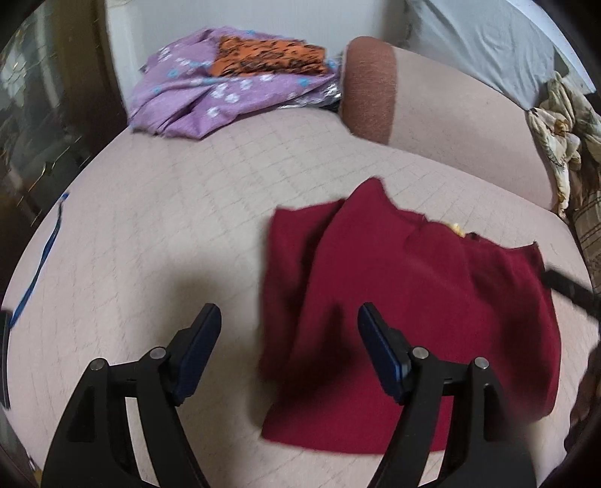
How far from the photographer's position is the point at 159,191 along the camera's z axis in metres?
0.272

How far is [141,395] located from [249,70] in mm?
525

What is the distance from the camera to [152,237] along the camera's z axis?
0.226 meters

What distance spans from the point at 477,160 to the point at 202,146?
1.828ft

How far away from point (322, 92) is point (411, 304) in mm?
445

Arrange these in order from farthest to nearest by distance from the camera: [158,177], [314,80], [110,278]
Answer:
[314,80]
[158,177]
[110,278]

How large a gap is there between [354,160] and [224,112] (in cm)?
23.0

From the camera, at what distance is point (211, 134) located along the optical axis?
34.8 cm

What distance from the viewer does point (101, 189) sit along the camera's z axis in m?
0.278

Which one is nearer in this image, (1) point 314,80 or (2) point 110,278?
(2) point 110,278

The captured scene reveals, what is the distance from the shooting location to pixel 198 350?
79 mm

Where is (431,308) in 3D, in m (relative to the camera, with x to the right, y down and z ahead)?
(0.102, 0.045, 0.138)

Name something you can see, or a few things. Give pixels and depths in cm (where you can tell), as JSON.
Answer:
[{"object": "patterned cloth", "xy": [564, 135]}, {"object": "pink quilted sofa seat", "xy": [169, 233], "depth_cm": 23.0}, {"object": "sofa backrest", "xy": [450, 112], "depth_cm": 32.1}, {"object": "dark red small garment", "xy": [406, 300], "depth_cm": 14.5}, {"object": "blue strap", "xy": [38, 270]}]

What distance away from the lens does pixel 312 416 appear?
10.6cm

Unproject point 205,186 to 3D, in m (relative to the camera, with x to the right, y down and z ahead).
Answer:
(-0.106, -0.075, 0.277)

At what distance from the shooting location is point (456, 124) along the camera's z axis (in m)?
0.329

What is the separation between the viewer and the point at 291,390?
0.118 m

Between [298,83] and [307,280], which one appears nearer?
[307,280]
